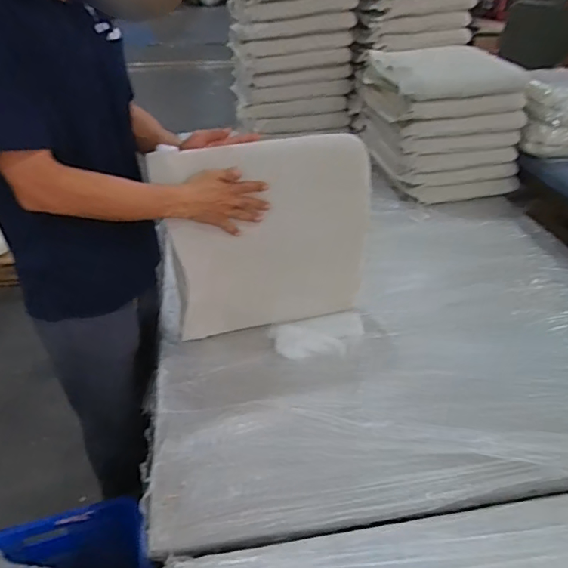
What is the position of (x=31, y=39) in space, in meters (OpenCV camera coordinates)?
(-0.383, -0.370, 0.749)

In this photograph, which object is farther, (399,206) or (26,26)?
(399,206)

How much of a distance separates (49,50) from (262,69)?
1206 millimetres

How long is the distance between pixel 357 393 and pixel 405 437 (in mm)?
135

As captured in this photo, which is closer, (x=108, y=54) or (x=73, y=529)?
(x=108, y=54)

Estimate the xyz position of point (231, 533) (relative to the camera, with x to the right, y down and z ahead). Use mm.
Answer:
(-83, 394, 781)

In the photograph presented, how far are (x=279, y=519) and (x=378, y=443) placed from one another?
0.21m

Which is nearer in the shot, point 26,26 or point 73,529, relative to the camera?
point 26,26

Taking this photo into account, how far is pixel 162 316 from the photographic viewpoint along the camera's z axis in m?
1.23

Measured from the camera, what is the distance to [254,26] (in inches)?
68.18

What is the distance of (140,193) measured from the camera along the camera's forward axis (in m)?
0.88

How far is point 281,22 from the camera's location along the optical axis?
5.741 feet

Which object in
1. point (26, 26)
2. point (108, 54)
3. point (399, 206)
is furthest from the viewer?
point (399, 206)

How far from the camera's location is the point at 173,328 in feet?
3.91

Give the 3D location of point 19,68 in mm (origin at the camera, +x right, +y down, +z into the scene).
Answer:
(-407, -332, 761)

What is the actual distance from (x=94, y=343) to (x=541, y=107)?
61.49 inches

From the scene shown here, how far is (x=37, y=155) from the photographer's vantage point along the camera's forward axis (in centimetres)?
76.2

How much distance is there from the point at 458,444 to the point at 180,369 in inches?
22.72

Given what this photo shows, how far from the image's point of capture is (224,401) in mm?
994

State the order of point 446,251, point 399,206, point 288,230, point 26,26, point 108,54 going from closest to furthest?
point 26,26 → point 108,54 → point 288,230 → point 446,251 → point 399,206

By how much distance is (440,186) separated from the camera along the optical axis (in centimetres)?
168.9

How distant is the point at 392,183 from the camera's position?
1815 millimetres

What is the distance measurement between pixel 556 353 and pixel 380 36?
1272 mm
